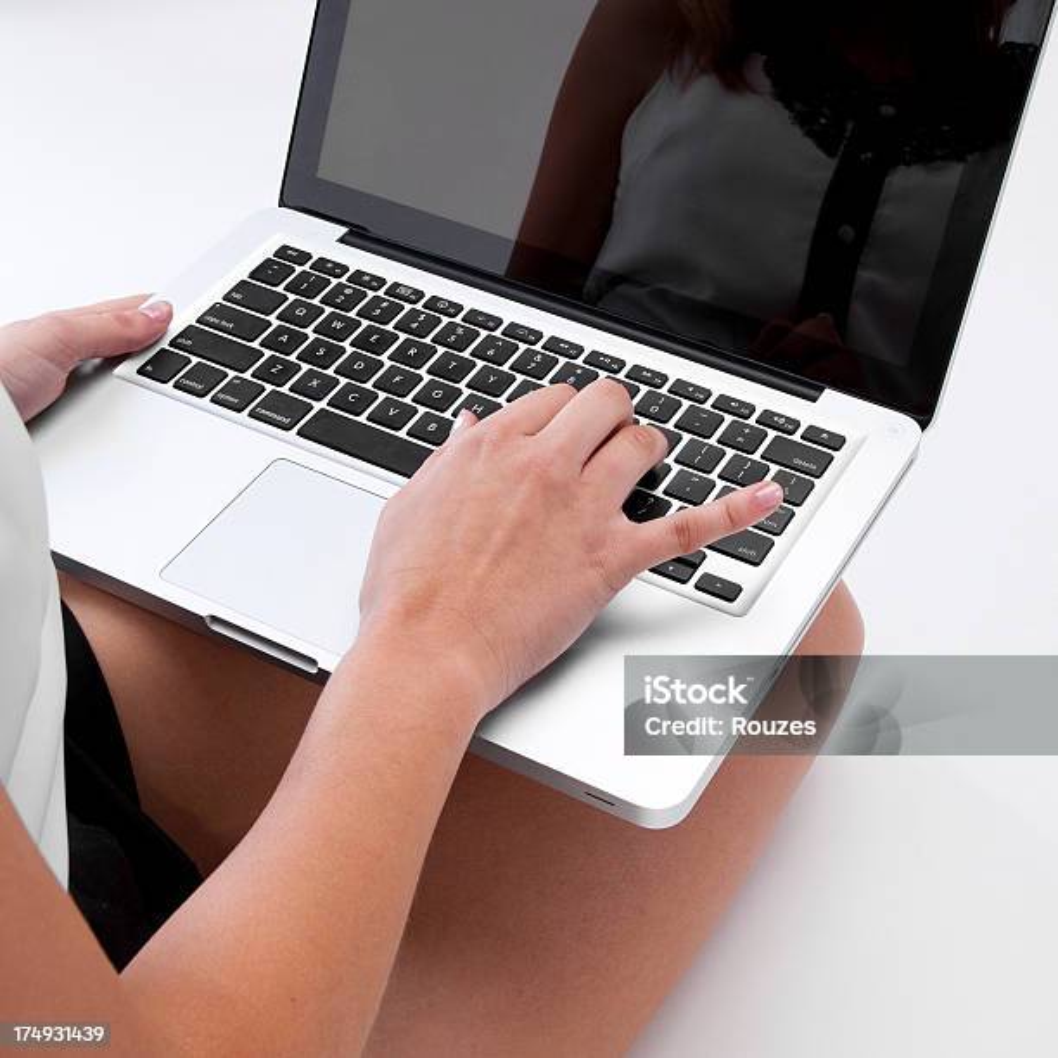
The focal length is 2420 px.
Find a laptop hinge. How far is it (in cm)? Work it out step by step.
Pixel: (585, 315)
Endpoints: (343, 235), (820, 395)
Apparent size = sqrt((820 - 343)^2 + (395 - 235)^2) = 503 px
Real size ≈ 21.3 cm
Depth = focal length * real size / apparent size = 2420 * 21.3 / 503 = 102.5 cm
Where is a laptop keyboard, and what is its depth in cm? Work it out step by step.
Pixel: (479, 365)
Endpoints: (199, 318), (827, 479)
Apparent size = sqrt((827 - 199)^2 + (479 - 318)^2) = 648 px
Real size ≈ 26.5 cm
Depth = focal length * real size / apparent size = 2420 * 26.5 / 648 = 99.0 cm
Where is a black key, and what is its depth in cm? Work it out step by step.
Pixel: (365, 443)
Endpoints: (306, 422), (424, 462)
Apparent size = sqrt((424 - 306)^2 + (462 - 422)^2) = 125 px
Real size ≈ 4.9 cm
Depth = focal length * real size / apparent size = 2420 * 4.9 / 125 = 94.9 cm
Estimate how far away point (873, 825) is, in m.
1.14
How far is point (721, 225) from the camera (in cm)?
99.3
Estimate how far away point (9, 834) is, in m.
0.69
